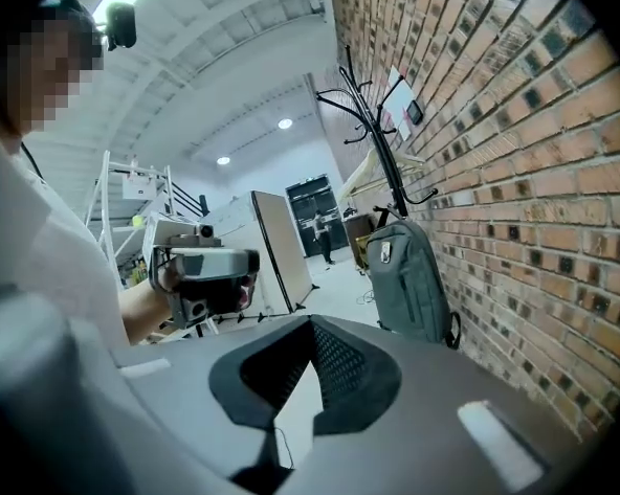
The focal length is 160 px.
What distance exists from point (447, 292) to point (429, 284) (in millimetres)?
587

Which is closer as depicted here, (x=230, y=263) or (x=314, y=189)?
(x=230, y=263)

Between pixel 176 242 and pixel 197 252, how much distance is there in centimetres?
5.7

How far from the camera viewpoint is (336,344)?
0.080 meters

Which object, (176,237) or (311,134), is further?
(311,134)

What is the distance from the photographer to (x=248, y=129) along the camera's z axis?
4.970 metres

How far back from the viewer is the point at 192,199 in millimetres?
4116

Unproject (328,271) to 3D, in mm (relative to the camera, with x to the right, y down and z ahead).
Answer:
(433, 574, 3713)

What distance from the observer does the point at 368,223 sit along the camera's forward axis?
247.3 centimetres

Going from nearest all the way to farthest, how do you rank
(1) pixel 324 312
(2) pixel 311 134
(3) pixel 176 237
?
(3) pixel 176 237 → (1) pixel 324 312 → (2) pixel 311 134

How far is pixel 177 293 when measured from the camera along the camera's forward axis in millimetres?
156

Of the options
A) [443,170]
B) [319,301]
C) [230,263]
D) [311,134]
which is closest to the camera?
[230,263]

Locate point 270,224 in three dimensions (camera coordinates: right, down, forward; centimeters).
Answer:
(-56.2, -32.7, 221.1)

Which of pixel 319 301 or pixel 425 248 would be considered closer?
pixel 425 248

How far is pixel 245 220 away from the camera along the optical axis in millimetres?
2067

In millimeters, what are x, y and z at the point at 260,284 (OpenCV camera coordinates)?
(-695, 515, 2146)

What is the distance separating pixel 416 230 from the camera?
0.418m

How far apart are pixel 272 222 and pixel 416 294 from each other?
82.91 inches

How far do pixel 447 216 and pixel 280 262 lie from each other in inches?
77.03

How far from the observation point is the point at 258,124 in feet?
15.973

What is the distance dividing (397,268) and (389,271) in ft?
0.119

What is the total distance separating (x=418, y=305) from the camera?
1.377 ft

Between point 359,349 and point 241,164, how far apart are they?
7.654m
